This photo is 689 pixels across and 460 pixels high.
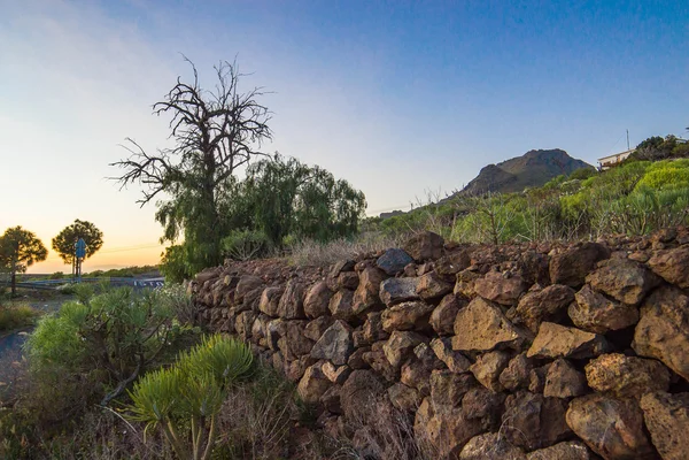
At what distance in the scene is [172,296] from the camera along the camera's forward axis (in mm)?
7828

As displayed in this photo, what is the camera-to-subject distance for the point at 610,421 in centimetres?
239

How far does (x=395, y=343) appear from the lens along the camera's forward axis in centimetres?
365

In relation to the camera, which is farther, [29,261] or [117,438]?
[29,261]

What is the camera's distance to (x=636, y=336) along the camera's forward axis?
242 centimetres

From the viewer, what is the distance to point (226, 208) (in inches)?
591

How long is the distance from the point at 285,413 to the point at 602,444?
9.49 feet

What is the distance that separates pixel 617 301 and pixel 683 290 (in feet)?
1.02

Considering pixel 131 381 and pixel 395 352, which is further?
pixel 131 381

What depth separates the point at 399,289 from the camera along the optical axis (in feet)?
12.5

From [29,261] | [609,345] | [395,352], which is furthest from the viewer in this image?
[29,261]

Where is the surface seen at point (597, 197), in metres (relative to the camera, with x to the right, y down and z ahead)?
(3.80, -0.49, 6.82)

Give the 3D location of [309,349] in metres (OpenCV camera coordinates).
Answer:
(-0.37, 1.24, 4.73)

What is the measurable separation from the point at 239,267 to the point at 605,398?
20.9ft

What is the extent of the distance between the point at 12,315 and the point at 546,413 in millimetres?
14992

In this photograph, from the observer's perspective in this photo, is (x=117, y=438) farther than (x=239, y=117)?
No

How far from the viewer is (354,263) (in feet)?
15.4

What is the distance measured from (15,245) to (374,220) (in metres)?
27.7

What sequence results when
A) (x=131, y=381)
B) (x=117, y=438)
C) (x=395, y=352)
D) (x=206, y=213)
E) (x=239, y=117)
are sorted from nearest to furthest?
(x=395, y=352) → (x=117, y=438) → (x=131, y=381) → (x=206, y=213) → (x=239, y=117)

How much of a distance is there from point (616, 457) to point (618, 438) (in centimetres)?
12

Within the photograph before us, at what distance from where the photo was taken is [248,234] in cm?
1314

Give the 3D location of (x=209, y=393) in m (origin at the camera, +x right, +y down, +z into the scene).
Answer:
(-0.87, 1.06, 2.94)

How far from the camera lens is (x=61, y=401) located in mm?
5055
